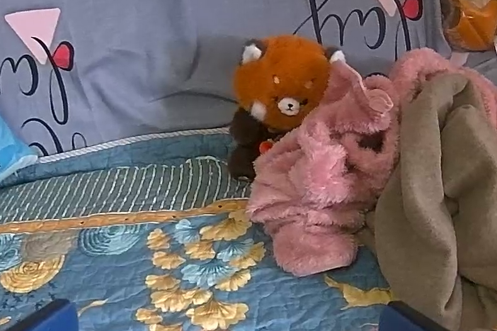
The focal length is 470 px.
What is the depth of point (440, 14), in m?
0.74
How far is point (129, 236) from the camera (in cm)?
63.3
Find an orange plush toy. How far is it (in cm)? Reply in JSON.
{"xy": [280, 77], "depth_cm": 61.9}
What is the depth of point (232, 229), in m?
0.64
